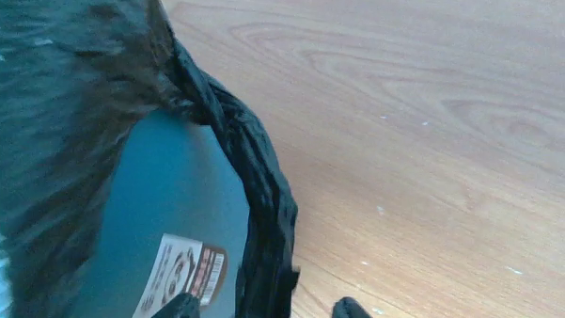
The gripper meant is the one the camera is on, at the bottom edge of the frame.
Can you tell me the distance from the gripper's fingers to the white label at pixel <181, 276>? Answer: ~57 mm
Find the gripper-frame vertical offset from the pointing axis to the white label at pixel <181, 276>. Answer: down by 24 mm
